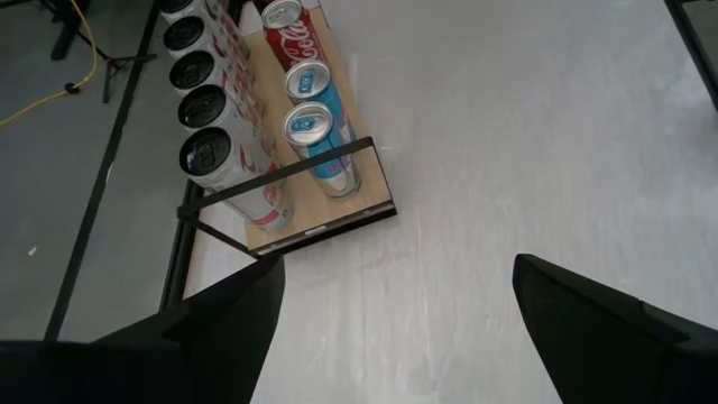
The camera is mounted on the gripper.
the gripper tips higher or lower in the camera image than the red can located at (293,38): Lower
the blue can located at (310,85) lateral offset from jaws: Left by 0.066 meters
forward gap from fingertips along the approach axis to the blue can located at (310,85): 0.306 meters
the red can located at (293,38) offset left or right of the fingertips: Left by 0.099 meters
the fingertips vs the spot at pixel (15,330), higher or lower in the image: Higher
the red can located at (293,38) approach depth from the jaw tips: 0.408 meters
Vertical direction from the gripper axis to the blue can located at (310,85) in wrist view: Up
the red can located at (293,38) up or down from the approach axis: Up
